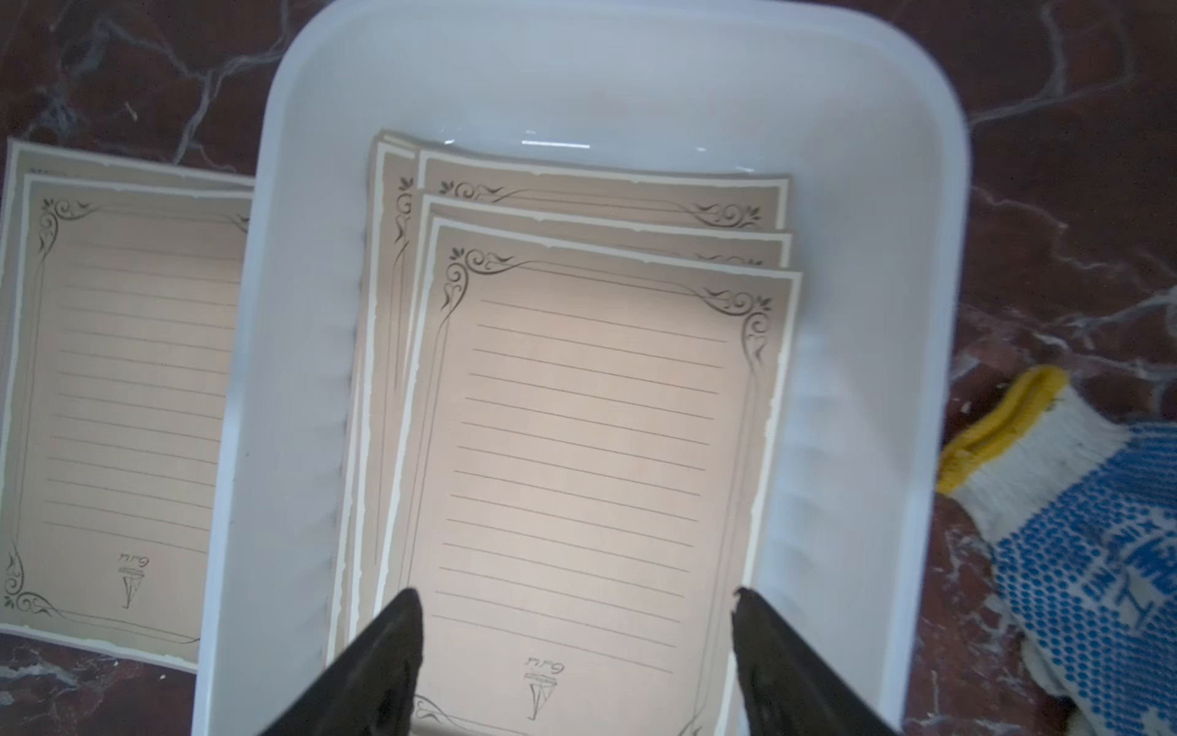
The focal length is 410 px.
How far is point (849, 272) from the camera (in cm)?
17.4
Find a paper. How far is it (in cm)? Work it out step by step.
Pixel: (598, 369)
Edge pixels: (394, 469), (755, 524)
Size in the image = sqrt((755 - 394)**2 + (524 - 469)**2) = 365 px
Actual size ~ 18.6 cm
Depth = focal length * actual size / size in the image = 410 * 18.6 / 365 = 20.9 cm
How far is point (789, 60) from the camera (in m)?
0.151
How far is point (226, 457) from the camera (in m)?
0.165
